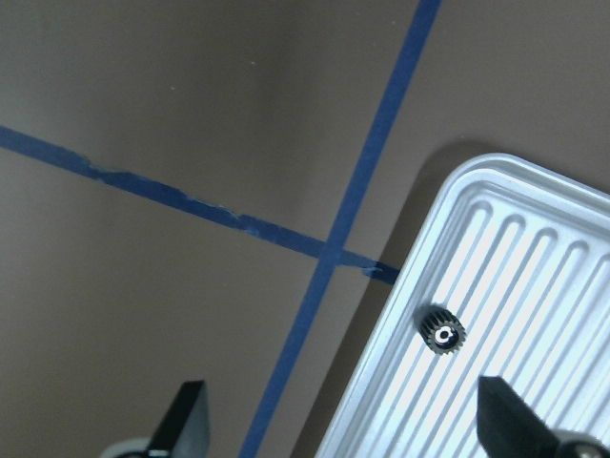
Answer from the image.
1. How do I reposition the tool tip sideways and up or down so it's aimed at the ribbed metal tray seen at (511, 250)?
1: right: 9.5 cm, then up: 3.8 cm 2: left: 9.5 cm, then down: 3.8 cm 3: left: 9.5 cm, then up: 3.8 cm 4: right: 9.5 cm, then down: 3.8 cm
1
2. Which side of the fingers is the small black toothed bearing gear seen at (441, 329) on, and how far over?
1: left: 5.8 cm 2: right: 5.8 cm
2
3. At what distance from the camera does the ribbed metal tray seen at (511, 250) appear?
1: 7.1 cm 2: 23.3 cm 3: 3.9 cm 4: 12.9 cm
2
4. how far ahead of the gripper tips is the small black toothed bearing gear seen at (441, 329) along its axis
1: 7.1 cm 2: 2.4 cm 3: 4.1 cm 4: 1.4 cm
1
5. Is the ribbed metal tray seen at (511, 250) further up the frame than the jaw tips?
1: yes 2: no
1
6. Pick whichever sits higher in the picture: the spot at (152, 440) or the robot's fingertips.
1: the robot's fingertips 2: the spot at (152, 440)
1
